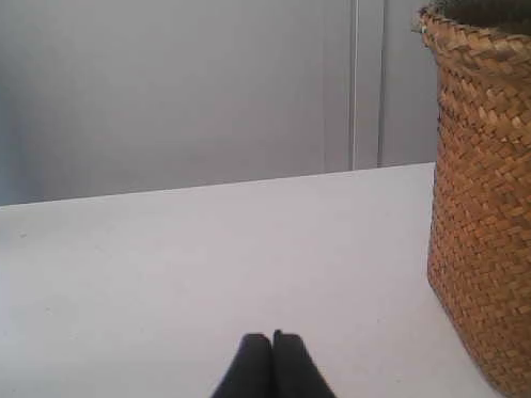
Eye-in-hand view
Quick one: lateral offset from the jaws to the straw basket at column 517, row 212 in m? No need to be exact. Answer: 0.13 m right.
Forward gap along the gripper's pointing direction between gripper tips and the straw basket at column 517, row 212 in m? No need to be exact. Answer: 0.17 m.
